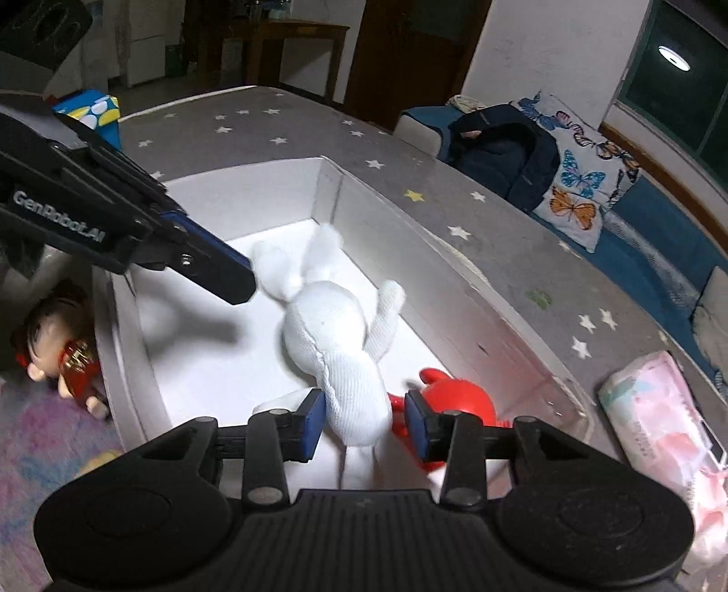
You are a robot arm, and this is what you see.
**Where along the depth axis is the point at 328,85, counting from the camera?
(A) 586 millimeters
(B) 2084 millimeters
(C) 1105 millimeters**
B

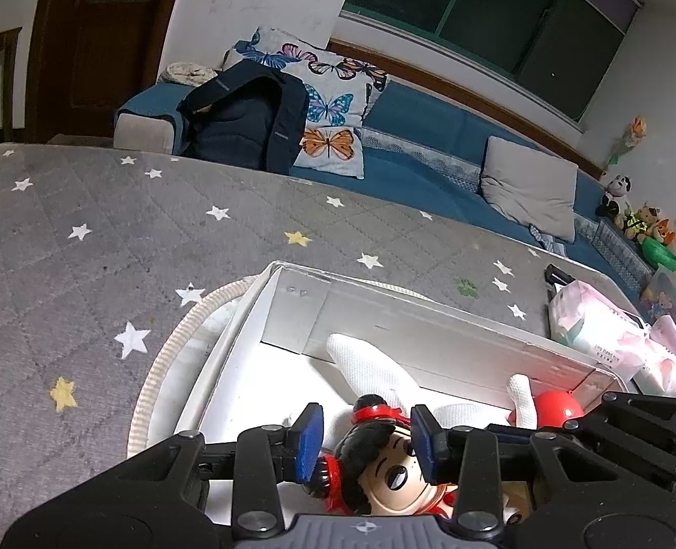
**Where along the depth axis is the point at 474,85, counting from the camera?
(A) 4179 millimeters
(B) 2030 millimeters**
B

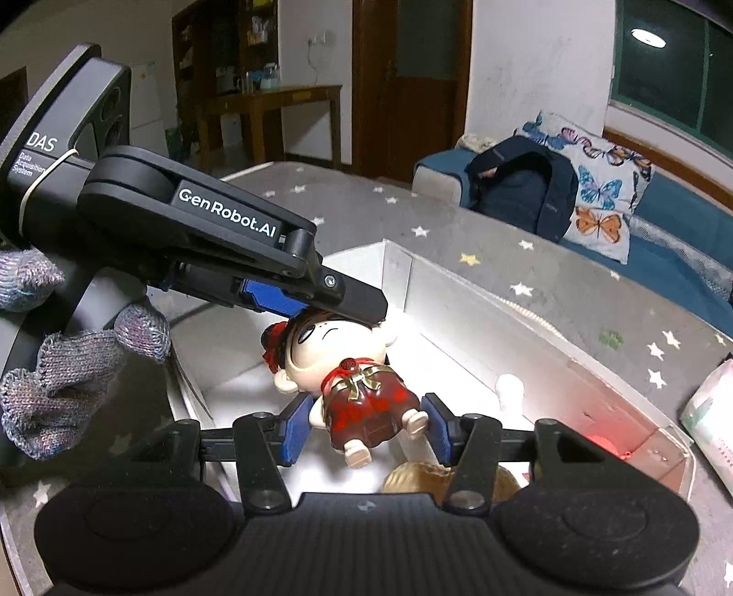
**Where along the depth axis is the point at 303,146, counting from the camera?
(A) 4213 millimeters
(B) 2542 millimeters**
B

